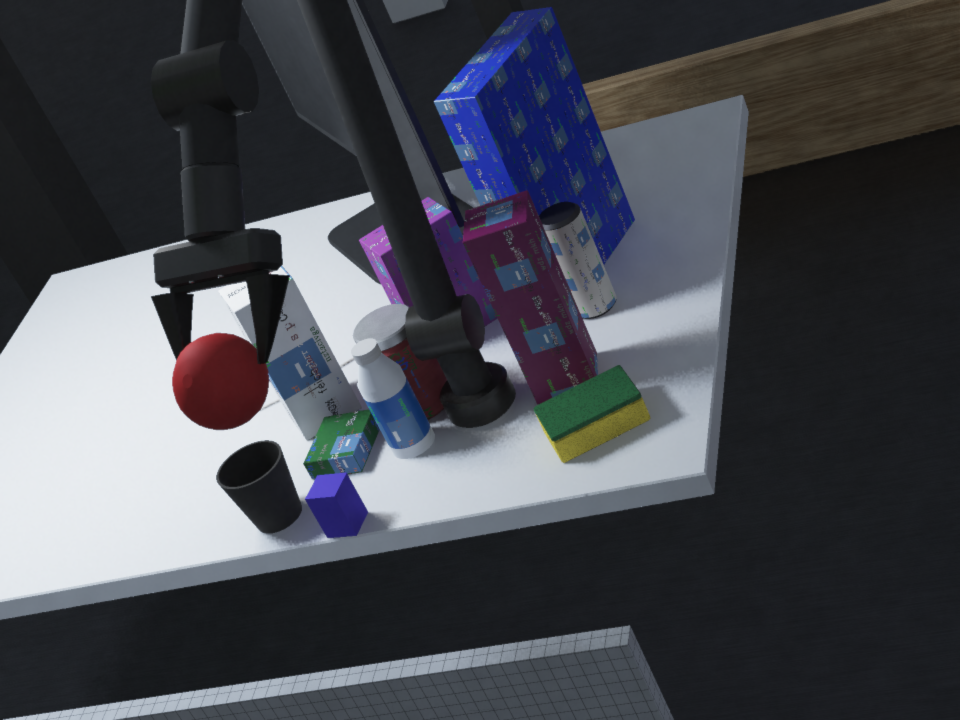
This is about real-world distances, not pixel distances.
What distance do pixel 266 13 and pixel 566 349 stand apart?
754 millimetres

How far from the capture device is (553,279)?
1761 millimetres

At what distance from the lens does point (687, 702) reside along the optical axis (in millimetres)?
2247

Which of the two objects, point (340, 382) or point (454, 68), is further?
point (454, 68)

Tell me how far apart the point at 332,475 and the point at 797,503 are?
93.8cm

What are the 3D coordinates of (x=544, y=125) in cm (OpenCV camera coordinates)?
(7.4, -26.8, 191.9)

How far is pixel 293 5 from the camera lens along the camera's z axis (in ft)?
6.91

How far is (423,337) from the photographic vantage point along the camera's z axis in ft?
5.92

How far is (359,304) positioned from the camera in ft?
7.16

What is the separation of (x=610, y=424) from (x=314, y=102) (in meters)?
0.81

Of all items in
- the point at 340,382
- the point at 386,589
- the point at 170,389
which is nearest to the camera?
the point at 340,382

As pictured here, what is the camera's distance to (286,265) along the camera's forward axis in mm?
2351

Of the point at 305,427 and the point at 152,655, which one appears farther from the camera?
the point at 152,655

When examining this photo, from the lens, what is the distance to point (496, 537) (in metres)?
2.68

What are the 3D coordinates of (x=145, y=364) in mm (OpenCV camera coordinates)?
(-453, 6, 2275)

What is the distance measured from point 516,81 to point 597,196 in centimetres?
20.7

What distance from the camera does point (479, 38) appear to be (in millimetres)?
4354

